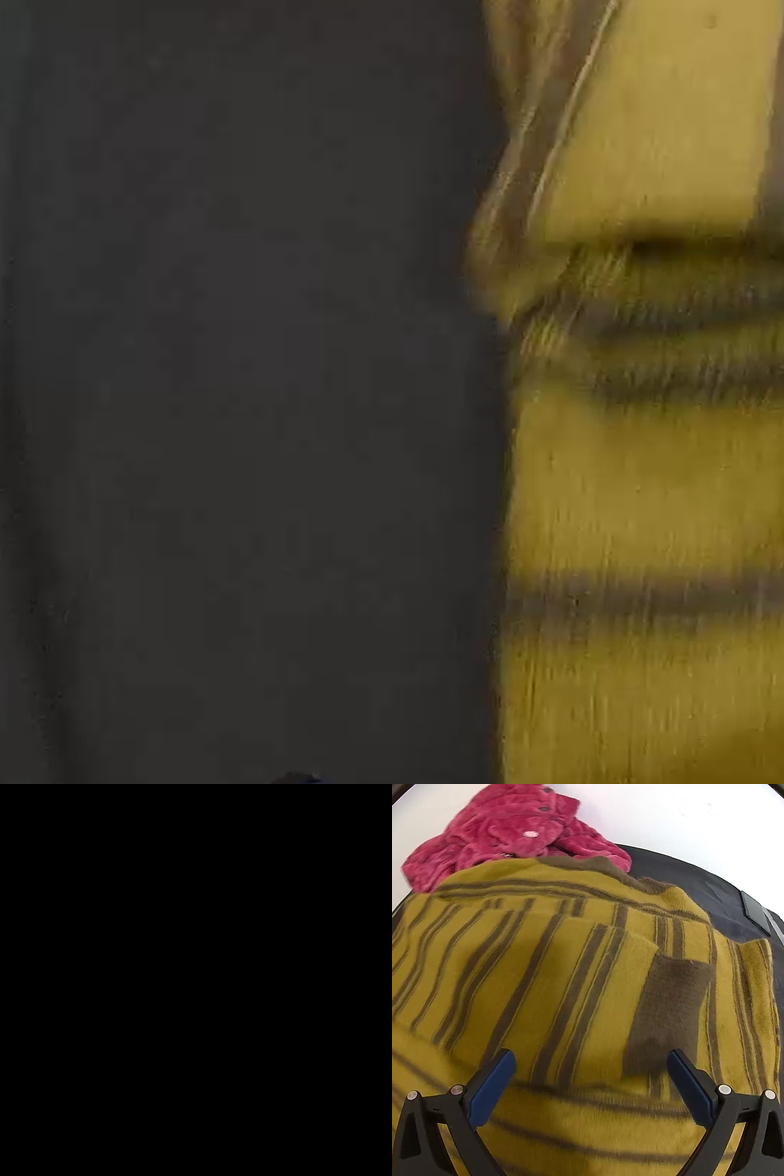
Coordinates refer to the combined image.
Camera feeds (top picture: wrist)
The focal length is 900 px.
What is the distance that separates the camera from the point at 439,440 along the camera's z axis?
0.198 meters

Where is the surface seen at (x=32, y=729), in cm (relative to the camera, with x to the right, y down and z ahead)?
(-10.0, 8.1, 21.0)

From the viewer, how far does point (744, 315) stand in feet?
0.527

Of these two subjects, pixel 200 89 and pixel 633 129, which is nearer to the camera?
pixel 633 129

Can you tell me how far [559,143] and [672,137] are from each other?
0.070 feet

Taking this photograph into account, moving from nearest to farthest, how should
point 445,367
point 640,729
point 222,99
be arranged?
point 640,729 < point 445,367 < point 222,99

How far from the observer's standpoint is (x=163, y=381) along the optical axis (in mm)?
239

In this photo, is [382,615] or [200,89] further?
[200,89]

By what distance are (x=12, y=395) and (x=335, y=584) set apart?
139 mm

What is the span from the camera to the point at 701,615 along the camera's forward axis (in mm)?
150

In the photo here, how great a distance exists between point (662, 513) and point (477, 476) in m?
0.047

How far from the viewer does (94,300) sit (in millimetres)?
267

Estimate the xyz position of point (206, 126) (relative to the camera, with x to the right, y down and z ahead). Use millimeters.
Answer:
(-64, -85, 278)

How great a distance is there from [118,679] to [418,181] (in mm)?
145

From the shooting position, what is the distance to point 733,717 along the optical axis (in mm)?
140

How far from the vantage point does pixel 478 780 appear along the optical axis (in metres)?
0.163

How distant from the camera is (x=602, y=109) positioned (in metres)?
0.161
